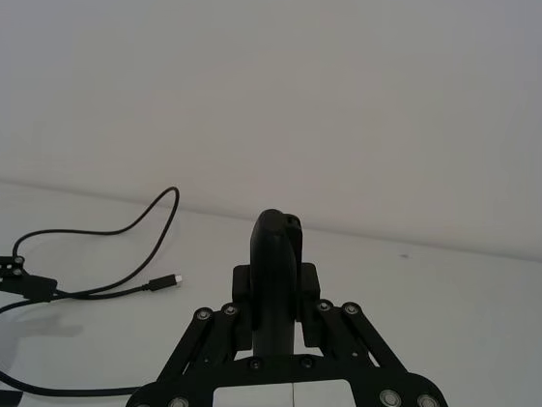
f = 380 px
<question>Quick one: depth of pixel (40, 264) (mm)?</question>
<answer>444</answer>
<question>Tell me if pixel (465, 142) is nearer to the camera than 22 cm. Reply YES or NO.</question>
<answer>NO</answer>
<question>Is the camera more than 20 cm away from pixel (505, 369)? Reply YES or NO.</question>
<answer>YES</answer>
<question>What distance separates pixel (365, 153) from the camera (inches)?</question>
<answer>21.2</answer>
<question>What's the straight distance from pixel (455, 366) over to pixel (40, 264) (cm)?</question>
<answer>46.6</answer>
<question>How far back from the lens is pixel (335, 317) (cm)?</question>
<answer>14.4</answer>
